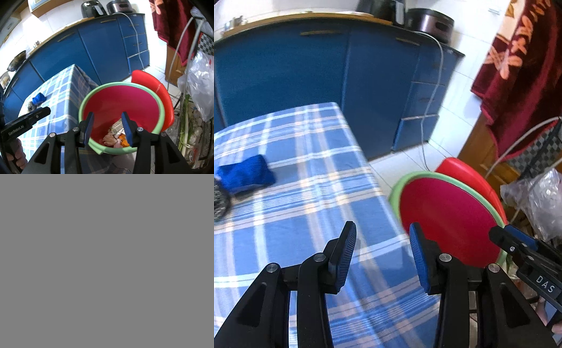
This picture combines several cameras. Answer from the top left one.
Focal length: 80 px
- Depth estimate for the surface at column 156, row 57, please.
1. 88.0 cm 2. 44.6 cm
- 1. 88.0 cm
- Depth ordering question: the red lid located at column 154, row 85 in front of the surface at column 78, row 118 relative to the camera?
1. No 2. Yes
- 1. No
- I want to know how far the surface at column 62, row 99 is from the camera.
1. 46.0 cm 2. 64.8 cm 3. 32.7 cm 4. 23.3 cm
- 4. 23.3 cm
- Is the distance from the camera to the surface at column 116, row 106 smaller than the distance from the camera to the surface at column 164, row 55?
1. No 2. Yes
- 2. Yes
